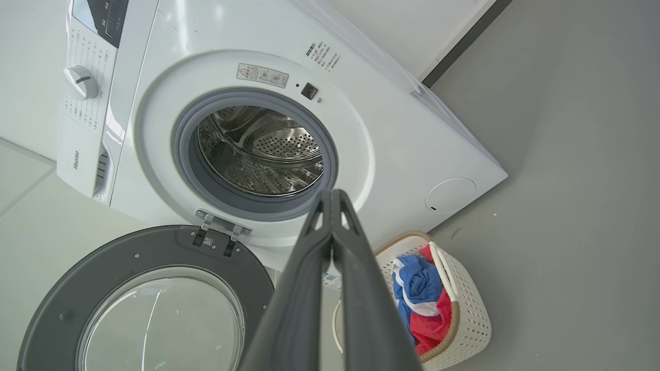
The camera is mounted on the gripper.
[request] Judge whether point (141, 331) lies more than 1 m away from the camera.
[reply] No.
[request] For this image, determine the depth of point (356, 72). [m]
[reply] Approximately 0.40 m.
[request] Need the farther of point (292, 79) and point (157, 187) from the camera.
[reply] Point (157, 187).
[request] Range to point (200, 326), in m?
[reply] Approximately 0.53 m.
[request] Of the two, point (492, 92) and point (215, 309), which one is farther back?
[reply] Point (492, 92).
